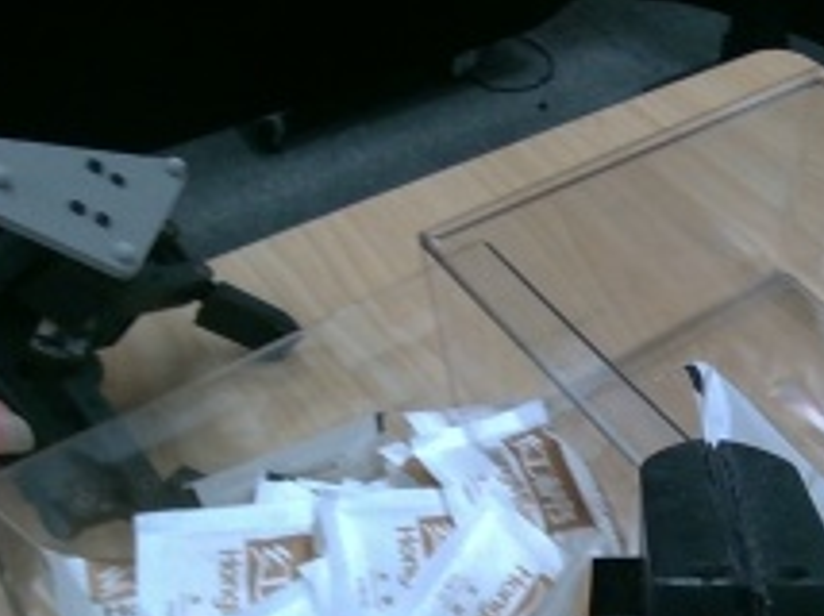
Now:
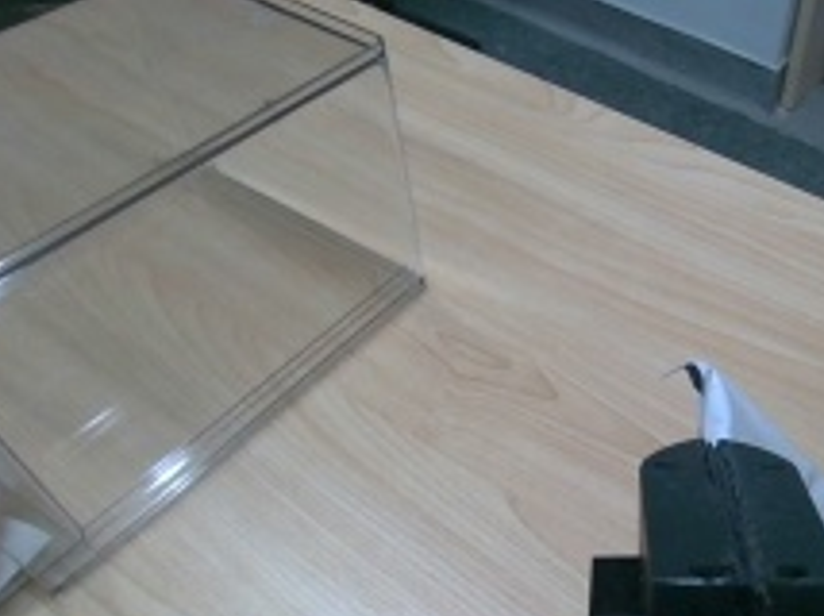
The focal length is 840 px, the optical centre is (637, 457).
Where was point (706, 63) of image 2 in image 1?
out of view
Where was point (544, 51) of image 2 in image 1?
out of view
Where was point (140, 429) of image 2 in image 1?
hidden
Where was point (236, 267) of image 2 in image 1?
out of view
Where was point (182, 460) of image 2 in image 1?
hidden
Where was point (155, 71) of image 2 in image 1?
[794, 199]
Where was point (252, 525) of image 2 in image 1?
out of view
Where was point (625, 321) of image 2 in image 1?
out of view
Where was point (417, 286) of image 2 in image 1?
out of view
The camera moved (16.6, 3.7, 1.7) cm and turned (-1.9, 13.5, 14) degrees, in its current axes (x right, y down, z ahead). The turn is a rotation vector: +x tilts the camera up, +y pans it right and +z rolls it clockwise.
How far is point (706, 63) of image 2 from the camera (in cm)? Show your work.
Match in image 1: out of view, so can't triangulate
Depth: about 159.1 cm
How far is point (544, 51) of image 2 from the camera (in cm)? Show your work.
Match in image 1: out of view, so can't triangulate
Depth: about 165.4 cm
